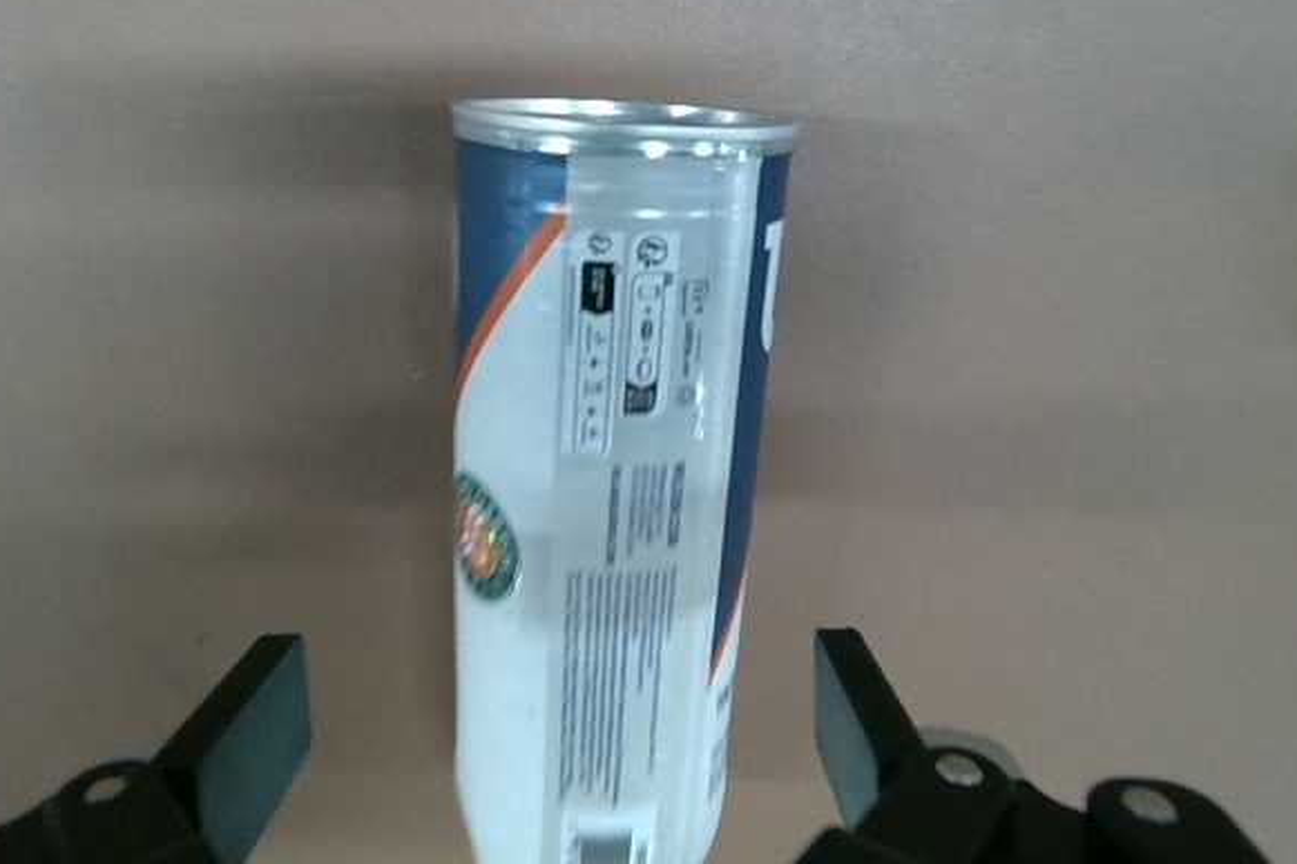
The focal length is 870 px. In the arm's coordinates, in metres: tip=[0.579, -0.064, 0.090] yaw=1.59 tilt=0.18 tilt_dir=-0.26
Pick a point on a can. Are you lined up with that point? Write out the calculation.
Can: pixel (617, 222)
Where the gripper would land: (568, 605)
Offset right in the image ~ 0.010 m
Offset up in the image ~ 0.078 m
Image right, in the arm's axes = (cos(yaw), sin(yaw)) = (cos(1.59), sin(1.59)) = (-0.019, 1.000)
Image up, in the arm's axes = (-sin(yaw), cos(yaw)) = (-1.000, -0.019)
Move = offset right * image right + offset up * image up = 0.010 * (-0.019, 1.000) + 0.078 * (-1.000, -0.019) = (-0.078, 0.009) m
Target = tip + move = (0.579, -0.064) + (-0.078, 0.009) = (0.501, -0.055) m
Distance to move = sqrt((-0.078)**2 + 0.009**2) = 0.079 m
Lined up (within 0.02 m)? 0.079 >= 0.02, so no
